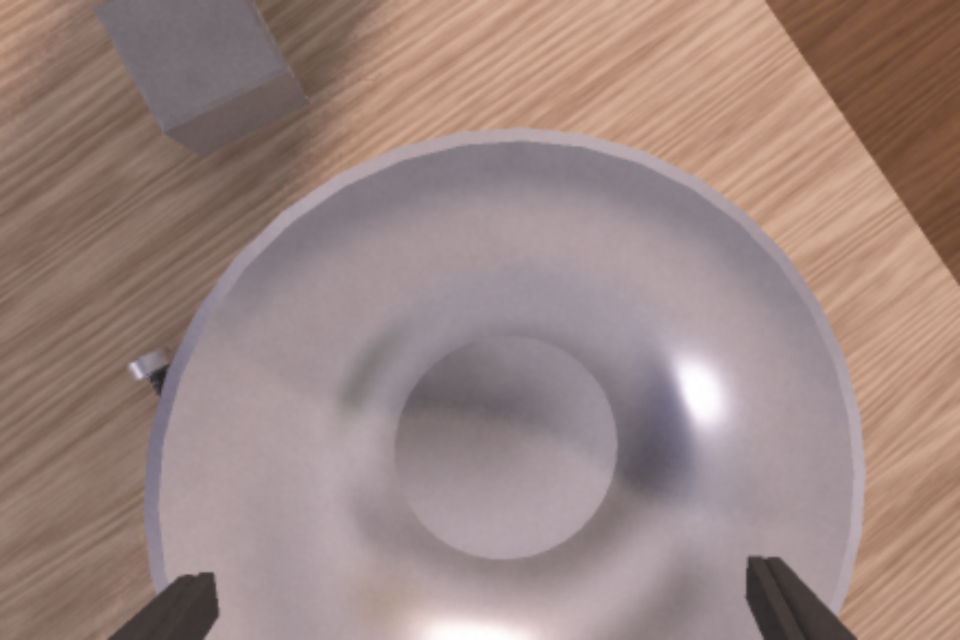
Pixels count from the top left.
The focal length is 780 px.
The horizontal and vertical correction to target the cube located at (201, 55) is 2.8 inches left and 3.3 inches up.
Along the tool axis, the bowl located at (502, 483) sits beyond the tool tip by 4.1 inches.
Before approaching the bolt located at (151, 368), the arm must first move 3.7 inches left and 0.2 inches up.
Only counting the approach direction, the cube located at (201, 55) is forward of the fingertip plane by 3.6 inches.
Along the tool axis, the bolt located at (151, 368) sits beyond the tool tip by 3.7 inches.
